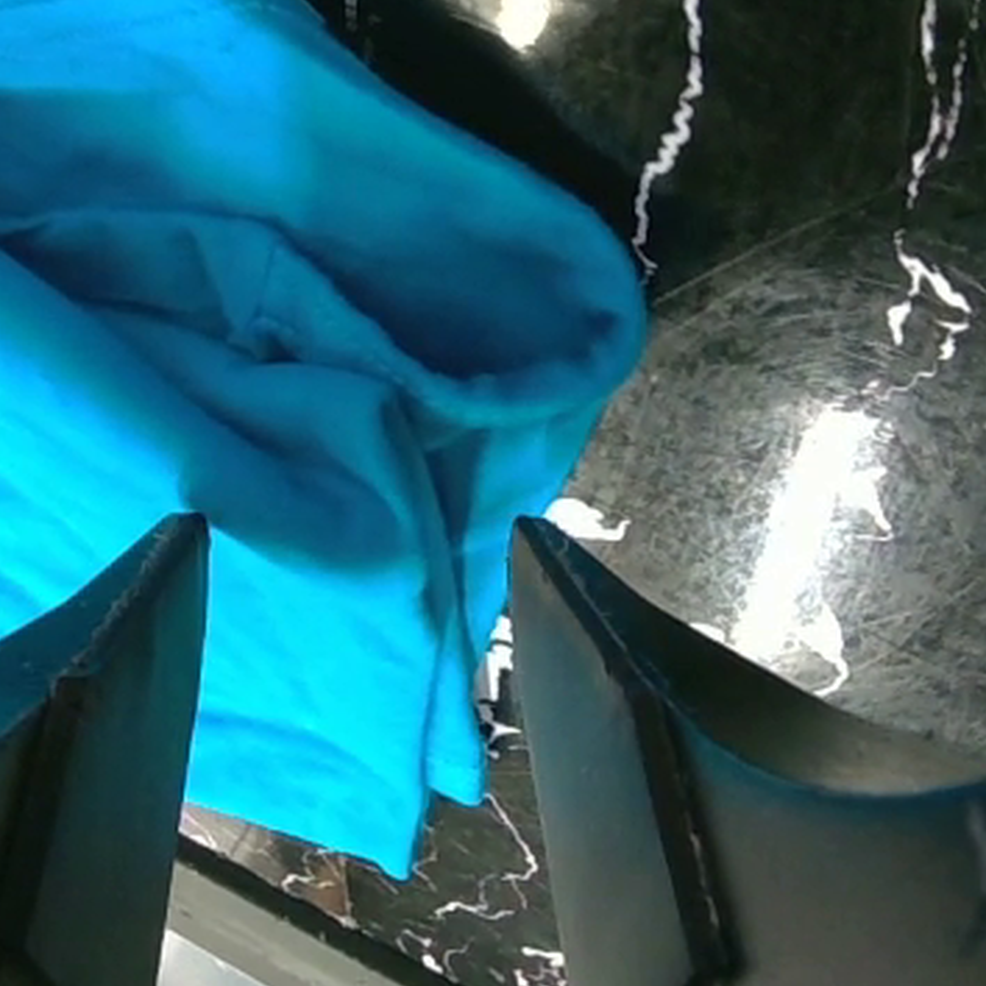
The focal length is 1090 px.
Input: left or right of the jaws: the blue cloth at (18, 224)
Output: For the blue cloth at (18, 224), it's left.
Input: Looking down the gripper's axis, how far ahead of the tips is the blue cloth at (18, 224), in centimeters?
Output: About 5.1 cm.
